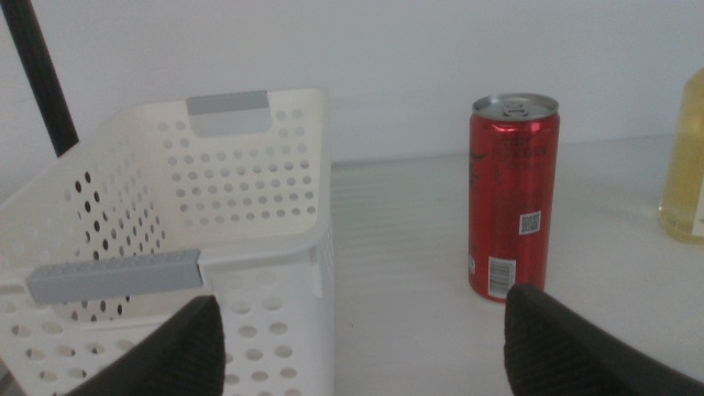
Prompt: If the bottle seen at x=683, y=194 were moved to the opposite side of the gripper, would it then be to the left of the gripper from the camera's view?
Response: yes

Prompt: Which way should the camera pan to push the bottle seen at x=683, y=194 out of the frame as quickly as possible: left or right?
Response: left

